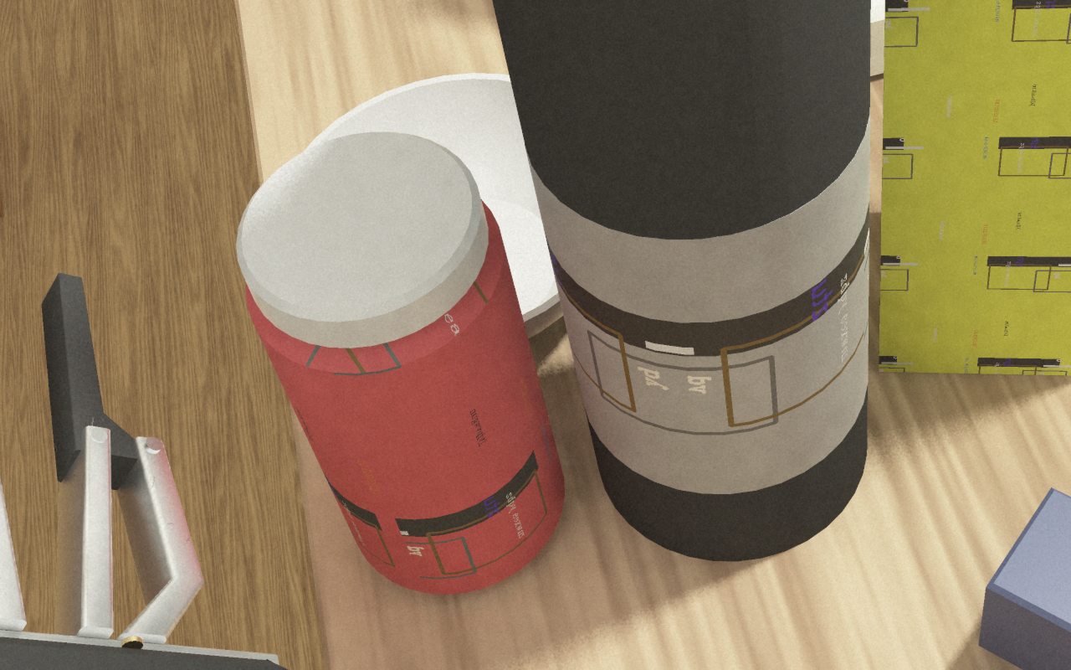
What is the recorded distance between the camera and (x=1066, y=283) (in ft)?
1.65

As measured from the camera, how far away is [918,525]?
1.686 ft

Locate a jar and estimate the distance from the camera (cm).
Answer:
(405, 357), 42.4 cm

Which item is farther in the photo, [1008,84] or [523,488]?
[523,488]

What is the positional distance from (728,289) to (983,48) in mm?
96

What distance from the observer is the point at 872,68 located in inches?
24.60

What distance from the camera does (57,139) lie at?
1.95 metres

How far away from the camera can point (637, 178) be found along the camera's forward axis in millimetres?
381

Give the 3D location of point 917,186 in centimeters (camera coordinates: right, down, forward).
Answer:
(11.0, -4.3, 47.6)

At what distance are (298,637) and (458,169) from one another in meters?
1.12

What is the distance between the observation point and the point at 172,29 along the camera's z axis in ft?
6.70

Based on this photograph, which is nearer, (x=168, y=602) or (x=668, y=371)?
(x=168, y=602)

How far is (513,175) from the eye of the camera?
0.62 meters

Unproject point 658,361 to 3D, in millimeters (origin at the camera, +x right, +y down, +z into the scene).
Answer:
(32, 7, 438)

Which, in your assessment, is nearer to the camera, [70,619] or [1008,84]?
[70,619]

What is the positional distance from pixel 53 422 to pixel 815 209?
20.7cm

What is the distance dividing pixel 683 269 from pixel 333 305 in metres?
0.09

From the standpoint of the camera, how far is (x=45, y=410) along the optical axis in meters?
1.70
